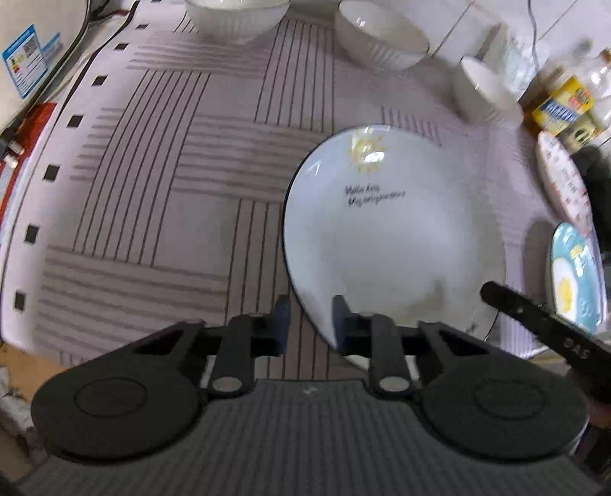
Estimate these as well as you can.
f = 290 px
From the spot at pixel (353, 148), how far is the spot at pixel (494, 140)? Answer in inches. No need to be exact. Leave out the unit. 12
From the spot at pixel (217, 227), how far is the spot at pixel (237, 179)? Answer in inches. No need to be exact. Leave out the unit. 2
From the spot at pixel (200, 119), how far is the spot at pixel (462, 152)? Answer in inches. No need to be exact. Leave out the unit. 12
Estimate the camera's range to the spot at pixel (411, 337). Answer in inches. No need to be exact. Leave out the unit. 4
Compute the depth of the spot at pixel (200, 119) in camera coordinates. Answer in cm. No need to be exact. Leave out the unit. 23
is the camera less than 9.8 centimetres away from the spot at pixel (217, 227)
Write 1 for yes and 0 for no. 0
